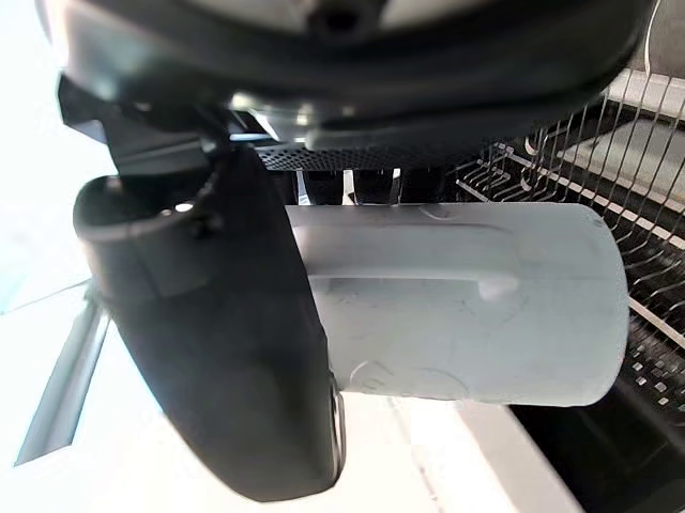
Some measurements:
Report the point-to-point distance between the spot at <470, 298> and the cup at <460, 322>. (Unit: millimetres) It's about 6 millimeters.
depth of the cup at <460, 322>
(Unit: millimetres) That's 79 millimeters.
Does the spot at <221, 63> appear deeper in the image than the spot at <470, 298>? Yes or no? No
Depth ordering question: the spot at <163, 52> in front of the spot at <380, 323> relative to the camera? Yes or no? Yes
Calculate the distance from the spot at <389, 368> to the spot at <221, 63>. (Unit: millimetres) Roughly 73 millimeters in a straight line.
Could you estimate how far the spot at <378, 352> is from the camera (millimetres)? Approximately 83 millimeters.
